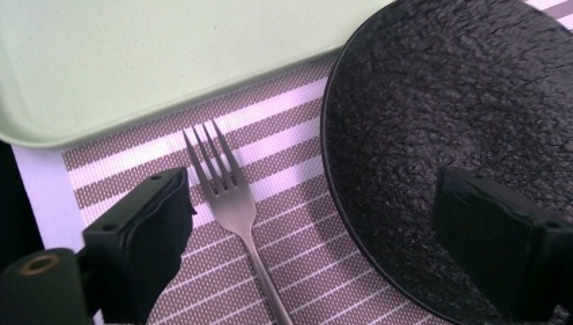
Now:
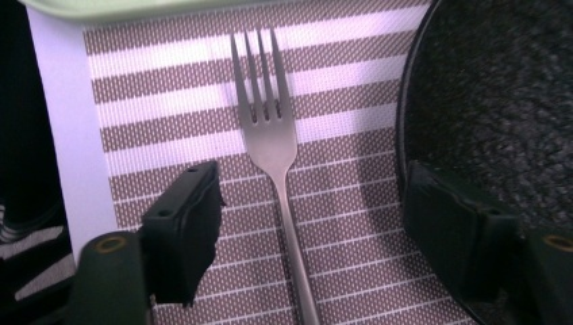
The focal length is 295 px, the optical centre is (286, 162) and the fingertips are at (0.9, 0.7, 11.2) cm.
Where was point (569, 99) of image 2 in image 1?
[449, 122]
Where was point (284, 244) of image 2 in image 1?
[262, 289]
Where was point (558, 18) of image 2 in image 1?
[421, 69]
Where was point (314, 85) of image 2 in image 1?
[258, 154]
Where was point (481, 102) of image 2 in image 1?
[387, 138]
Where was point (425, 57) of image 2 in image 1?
[333, 117]
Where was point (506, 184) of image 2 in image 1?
[424, 196]
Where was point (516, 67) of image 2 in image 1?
[404, 107]
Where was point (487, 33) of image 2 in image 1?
[375, 89]
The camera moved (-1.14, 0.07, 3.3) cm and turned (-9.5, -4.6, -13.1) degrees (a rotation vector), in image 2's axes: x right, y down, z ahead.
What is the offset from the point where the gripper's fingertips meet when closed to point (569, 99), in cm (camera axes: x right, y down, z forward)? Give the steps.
Same point in image 1: (449, 122)
Lens distortion: small
With the camera's turn undone = (449, 122) rotated by (9.5, 4.6, 13.1) degrees = (497, 112)
Disparity in x = 497 - 569 = -72 px
Pixels from centre = 497 - 286 = 211 px
Depth = (focal length * move right - pixels from centre * move ahead) / disparity = (295 * (-1.14) - 211 * 3.3) / (-72) = (-336.3 - 696.3) / (-72) = -1032.6 / (-72) = 14.3 cm
Right of the camera: about 13.9 cm
Down from the camera: about -3.1 cm
Offset = (right, down, depth) - fingertips = (13.9, -3.1, 14.3) - (0.9, 0.7, 11.2) = (13.0, -3.8, 3.1) cm
Would closing now pinch that exact spot? no
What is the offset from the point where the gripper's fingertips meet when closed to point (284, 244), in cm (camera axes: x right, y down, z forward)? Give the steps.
Same point in image 1: (262, 289)
Lens distortion: small
With the camera's turn undone = (262, 289) rotated by (9.5, 4.6, 13.1) degrees = (265, 229)
Disparity in x = 265 - 284 = -19 px
Pixels from centre = 265 - 286 = -21 px
Depth = (focal length * move right - pixels from centre * move ahead) / disparity = (295 * (-1.14) - (-21) * 3.3) / (-19) = (-336.3 - (-69.3)) / (-19) = -267 / (-19) = 14.1 cm
Right of the camera = (x - centre x) * depth / focal length = (284 - 286) * 14.1 / 295 = -0.1 cm
Down from the camera = (y - centre y) * depth / focal length = (244 - 162) * 14.1 / 295 = 3.9 cm
Offset = (right, down, depth) - fingertips = (-0.1, 3.9, 14.1) - (0.9, 0.7, 11.2) = (-1.0, 3.2, 2.9) cm
Would closing now pinch that exact spot? no
